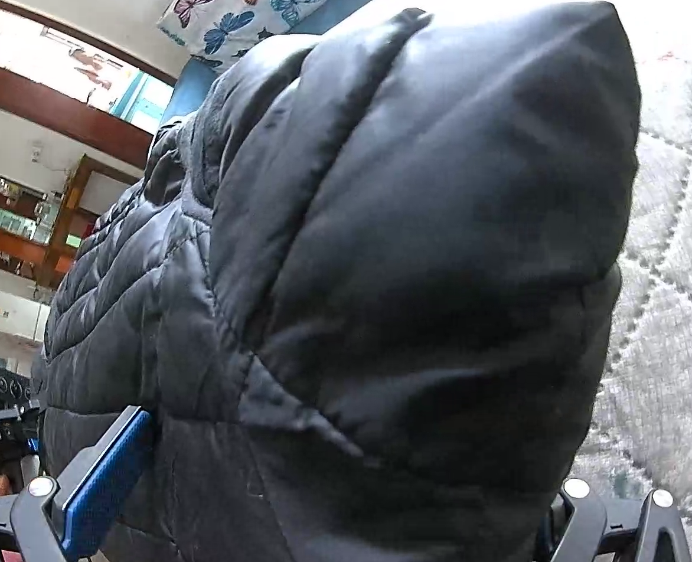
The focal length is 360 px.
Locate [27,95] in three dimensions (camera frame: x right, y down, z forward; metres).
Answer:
(-2.079, -1.332, 1.516)

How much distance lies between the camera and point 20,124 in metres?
1.64

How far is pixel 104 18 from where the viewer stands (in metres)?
1.22

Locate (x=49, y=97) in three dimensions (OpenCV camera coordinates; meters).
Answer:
(-1.944, -1.313, 1.640)

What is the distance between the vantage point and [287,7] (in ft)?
3.78

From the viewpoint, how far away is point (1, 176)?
6.453 feet

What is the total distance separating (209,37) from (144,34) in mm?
544

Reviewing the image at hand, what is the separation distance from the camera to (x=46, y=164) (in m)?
2.03

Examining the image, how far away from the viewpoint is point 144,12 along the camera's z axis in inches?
50.02

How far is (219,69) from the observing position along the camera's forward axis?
139.2 centimetres

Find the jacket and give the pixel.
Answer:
(393, 278)

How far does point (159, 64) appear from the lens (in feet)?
5.23

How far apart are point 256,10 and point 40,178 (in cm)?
234.2

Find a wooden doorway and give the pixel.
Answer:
[56,77]
